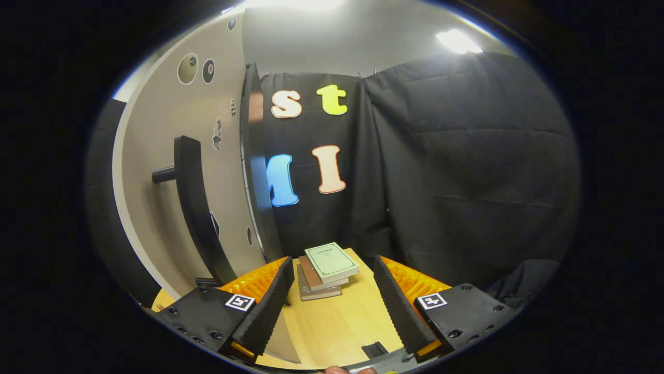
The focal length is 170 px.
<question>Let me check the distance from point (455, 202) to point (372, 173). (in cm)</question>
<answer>53.2</answer>
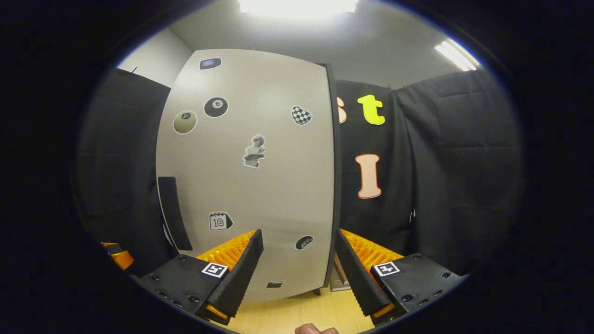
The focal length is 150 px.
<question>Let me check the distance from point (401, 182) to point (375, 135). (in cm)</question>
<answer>40.6</answer>
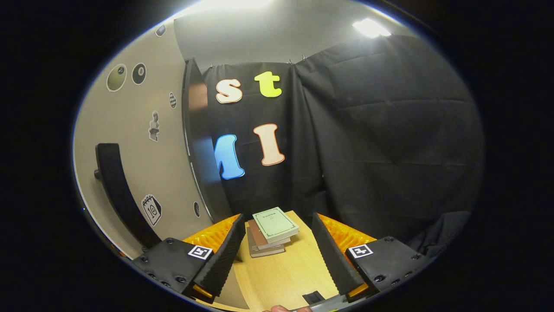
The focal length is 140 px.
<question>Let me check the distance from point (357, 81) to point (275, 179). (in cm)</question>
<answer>93.2</answer>
